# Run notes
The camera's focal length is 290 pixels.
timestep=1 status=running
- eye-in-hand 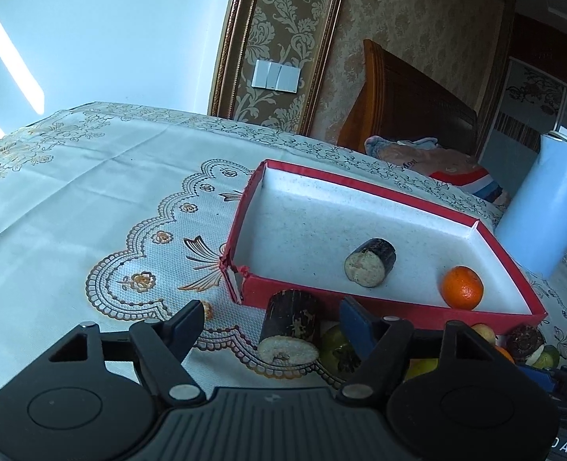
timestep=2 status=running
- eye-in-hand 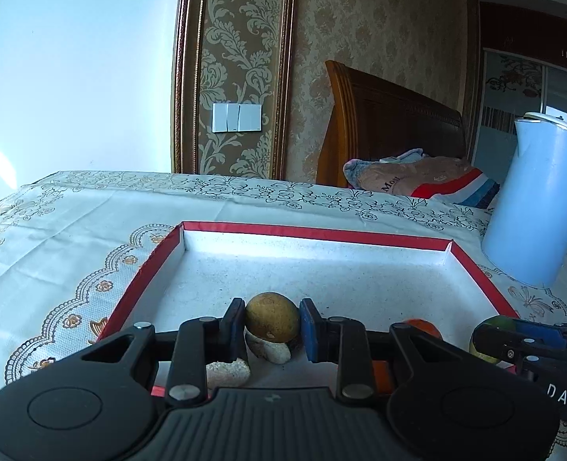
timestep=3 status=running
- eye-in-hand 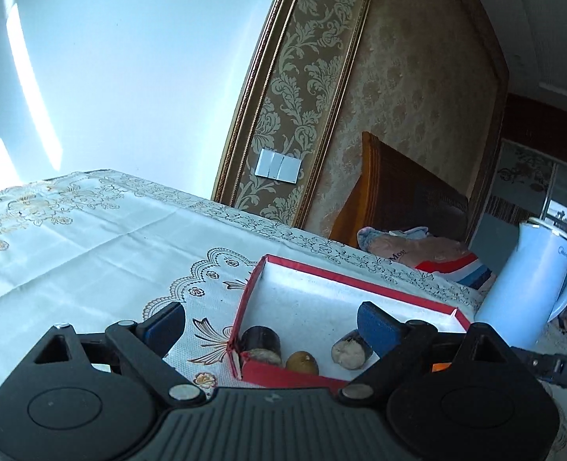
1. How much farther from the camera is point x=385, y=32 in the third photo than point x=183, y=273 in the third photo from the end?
88.4 centimetres
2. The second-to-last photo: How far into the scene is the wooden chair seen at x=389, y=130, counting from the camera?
129.8 centimetres
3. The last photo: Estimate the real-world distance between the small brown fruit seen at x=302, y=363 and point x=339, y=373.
5.7 centimetres
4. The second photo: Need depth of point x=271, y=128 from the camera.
95.8 centimetres
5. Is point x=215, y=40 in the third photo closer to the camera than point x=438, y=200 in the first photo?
no
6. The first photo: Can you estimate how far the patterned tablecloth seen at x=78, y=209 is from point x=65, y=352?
20.1 centimetres
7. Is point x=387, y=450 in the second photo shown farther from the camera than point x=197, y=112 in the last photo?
no
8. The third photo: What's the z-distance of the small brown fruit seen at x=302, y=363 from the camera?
21.3 centimetres
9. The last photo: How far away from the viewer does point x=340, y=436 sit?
4.6 centimetres
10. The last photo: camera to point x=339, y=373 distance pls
24.6 centimetres
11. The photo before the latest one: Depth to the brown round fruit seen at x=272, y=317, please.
13.6 centimetres
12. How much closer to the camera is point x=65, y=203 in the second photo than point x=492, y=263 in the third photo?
251.8 centimetres
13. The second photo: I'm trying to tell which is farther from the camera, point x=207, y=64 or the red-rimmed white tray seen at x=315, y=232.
point x=207, y=64
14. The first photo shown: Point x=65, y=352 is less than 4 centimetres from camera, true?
no
